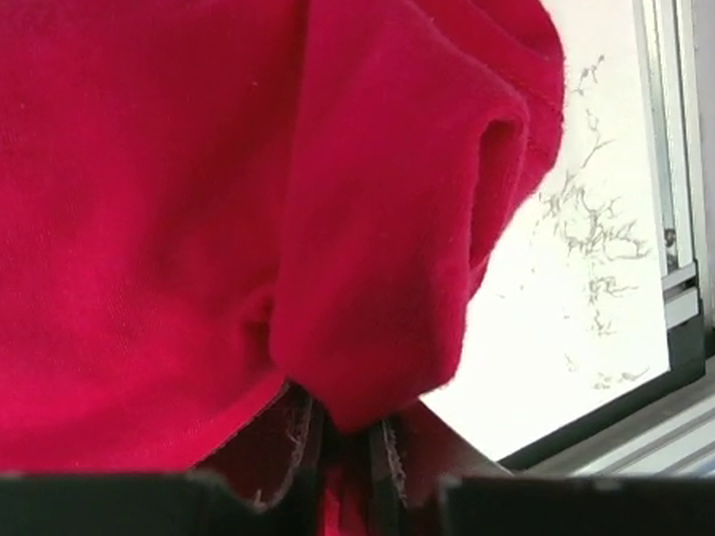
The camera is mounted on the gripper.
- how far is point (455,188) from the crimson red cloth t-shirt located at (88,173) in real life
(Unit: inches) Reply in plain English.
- It comes to 3.5 inches.
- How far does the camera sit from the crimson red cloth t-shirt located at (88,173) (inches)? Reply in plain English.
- Close to 5.8 inches.
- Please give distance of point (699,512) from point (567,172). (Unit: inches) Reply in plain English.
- About 11.4 inches, straight-line.
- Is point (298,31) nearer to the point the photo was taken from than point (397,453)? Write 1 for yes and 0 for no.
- 0
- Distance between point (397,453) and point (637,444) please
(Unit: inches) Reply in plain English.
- It's about 14.6 inches.
